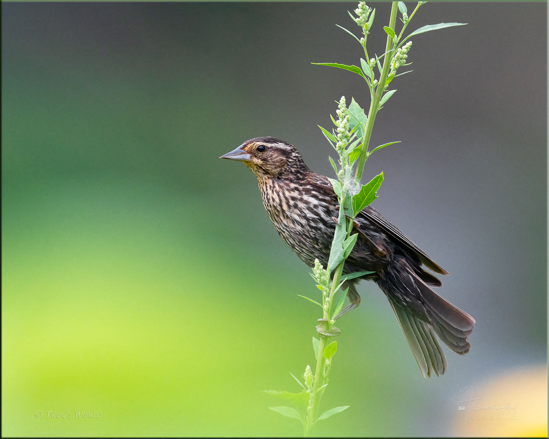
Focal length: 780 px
* **the bird real width:** 7.1 cm
* **max dimension of the bird:** 20.2 cm
* **3D dist the green stem near [340, 268] to the bird near [371, 251]:** 13.3 cm
